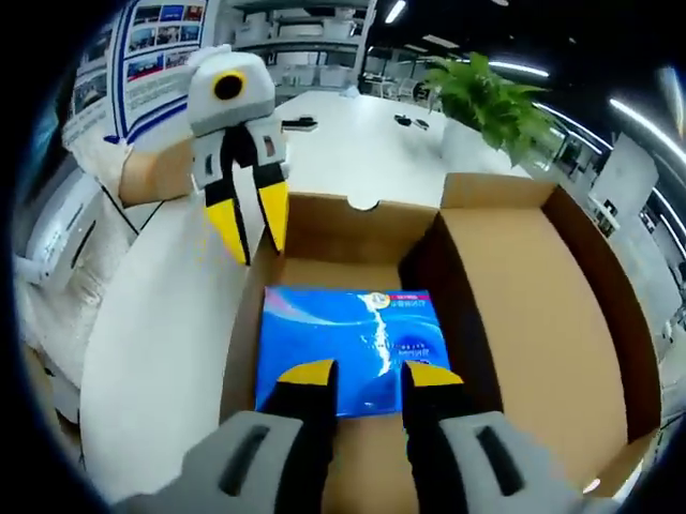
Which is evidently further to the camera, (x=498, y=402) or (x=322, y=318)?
(x=322, y=318)

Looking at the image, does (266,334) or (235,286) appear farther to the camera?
(235,286)

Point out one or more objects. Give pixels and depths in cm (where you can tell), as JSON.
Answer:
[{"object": "open shoe box", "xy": [536, 289], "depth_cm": 14.3}, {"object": "blue soft pack", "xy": [343, 343], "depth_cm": 14.1}, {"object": "white tabletop", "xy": [161, 353]}]

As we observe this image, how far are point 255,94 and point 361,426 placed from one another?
282mm

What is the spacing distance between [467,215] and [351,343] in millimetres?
160

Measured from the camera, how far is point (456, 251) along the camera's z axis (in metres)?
0.176

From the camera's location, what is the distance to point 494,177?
0.602ft

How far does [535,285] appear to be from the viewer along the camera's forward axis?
14.5cm

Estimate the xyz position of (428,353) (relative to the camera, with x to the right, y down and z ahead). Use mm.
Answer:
(46, 65, 143)

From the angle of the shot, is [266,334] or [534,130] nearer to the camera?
[266,334]

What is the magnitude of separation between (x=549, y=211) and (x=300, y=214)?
27.8 centimetres

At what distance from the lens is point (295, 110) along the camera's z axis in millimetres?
723

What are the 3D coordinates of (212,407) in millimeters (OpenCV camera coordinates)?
(-130, 128, 131)

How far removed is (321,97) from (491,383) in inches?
54.60

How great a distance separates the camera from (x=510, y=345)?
0.119 metres

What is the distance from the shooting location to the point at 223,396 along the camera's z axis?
80 mm

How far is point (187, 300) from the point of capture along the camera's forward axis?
0.624 ft

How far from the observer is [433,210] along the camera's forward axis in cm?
20.7
